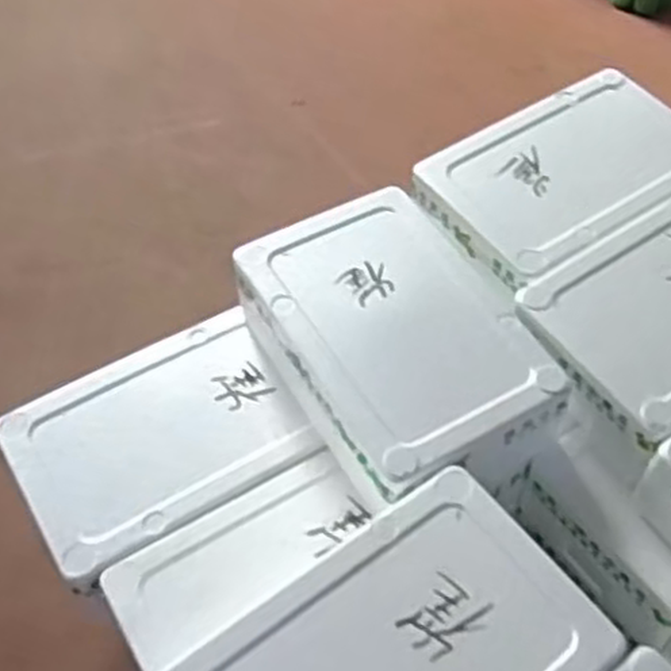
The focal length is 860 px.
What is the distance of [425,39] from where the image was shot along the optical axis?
243.1 cm

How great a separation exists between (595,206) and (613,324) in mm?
207

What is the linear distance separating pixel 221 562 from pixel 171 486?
13.7cm

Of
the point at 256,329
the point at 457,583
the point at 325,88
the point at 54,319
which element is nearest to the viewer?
the point at 457,583

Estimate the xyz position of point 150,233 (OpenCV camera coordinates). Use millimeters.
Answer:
(-437, -244, 2119)

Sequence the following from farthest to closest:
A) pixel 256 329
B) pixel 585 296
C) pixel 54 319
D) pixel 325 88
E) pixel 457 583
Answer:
pixel 325 88
pixel 54 319
pixel 256 329
pixel 585 296
pixel 457 583

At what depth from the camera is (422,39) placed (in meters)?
2.426

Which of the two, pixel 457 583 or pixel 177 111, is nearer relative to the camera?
pixel 457 583

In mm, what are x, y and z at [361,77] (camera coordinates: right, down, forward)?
(66, -614, 2073)

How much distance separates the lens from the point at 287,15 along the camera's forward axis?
2400mm

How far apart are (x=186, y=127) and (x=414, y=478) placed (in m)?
1.540

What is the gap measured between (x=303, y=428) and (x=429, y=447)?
240mm

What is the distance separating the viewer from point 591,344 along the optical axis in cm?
108.8

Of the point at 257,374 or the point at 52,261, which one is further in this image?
the point at 52,261

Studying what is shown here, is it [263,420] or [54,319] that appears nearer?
[263,420]

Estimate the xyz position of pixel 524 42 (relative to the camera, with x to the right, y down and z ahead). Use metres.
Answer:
(0.543, -0.840, 2.456)

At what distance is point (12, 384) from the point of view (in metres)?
1.787

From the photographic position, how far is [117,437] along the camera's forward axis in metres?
1.184

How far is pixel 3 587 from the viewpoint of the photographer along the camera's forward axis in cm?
152.1

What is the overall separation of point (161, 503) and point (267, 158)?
1186 millimetres

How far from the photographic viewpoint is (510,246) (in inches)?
47.68

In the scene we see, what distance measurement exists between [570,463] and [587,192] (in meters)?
0.399

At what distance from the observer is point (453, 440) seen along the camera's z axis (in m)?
1.009
